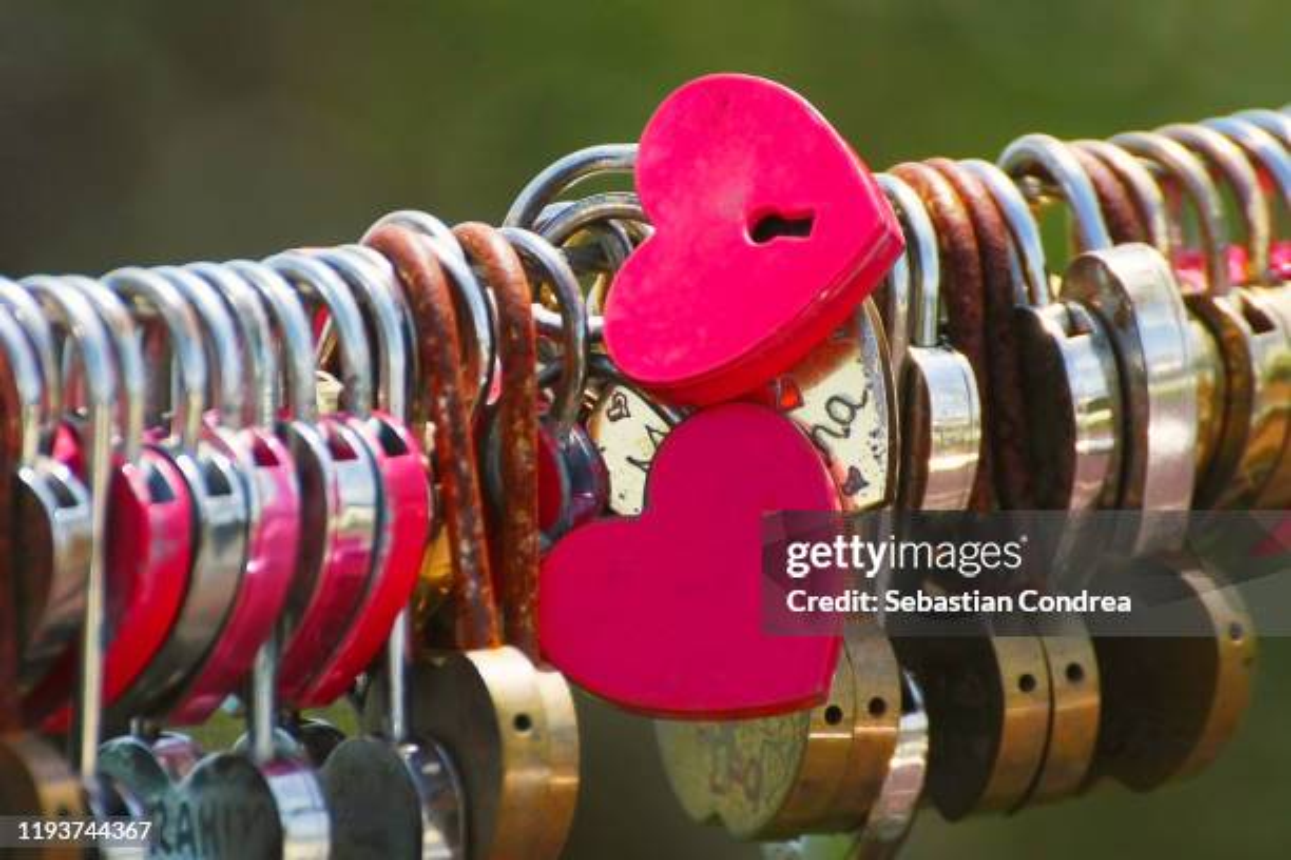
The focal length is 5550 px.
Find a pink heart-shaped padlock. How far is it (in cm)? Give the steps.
Location: (741, 239)
Edge pixels: (682, 399), (796, 95)
Apparent size = √((796 − 682)² + (399 − 95)²) = 325 px
Actual size ≈ 4.7 cm
Distance = focal length × actual size ÷ apparent size = 5550 × 4.7 ÷ 325 = 80.3 cm
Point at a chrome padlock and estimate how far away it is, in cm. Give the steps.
Location: (931, 378)
Edge pixels: (901, 180), (943, 509)
Apparent size = √((943 − 901)² + (509 − 180)²) = 332 px
Actual size ≈ 5.0 cm
Distance = focal length × actual size ÷ apparent size = 5550 × 5.0 ÷ 332 = 83.6 cm
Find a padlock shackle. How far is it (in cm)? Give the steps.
Location: (95, 483)
Edge pixels: (79, 294), (91, 778)
Apparent size = √((91 − 79)² + (778 − 294)²) = 484 px
Actual size ≈ 6.6 cm
Distance = focal length × actual size ÷ apparent size = 5550 × 6.6 ÷ 484 = 75.7 cm
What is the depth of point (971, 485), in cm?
84.0
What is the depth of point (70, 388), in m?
0.77
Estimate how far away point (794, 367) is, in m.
0.81
